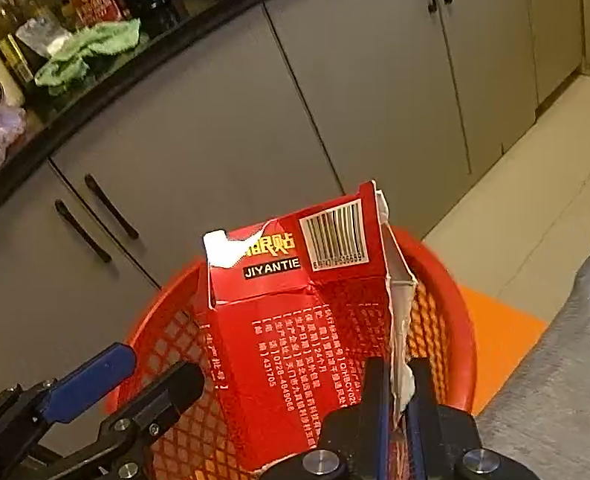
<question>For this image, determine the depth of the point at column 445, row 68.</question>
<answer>about 93.8 centimetres</answer>
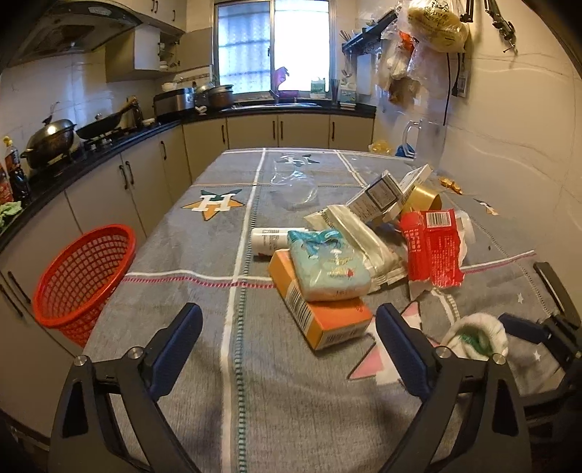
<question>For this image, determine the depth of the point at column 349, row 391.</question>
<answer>about 12.7 centimetres</answer>
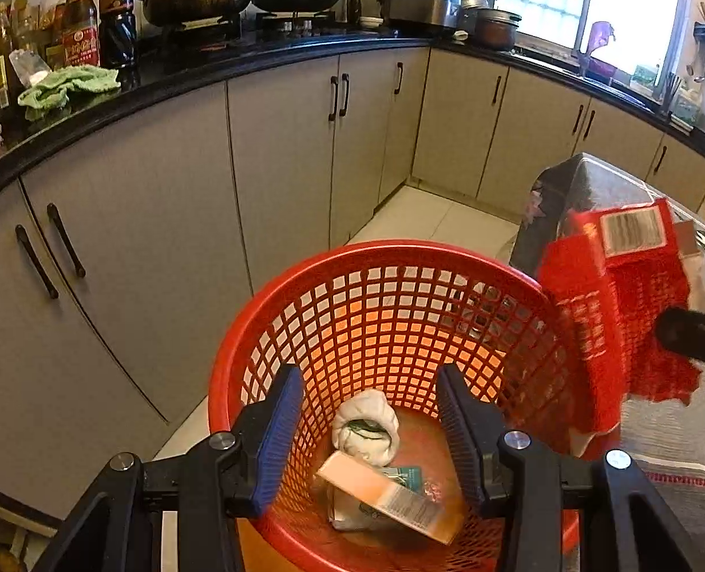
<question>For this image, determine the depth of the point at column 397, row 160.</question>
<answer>about 146.5 centimetres</answer>
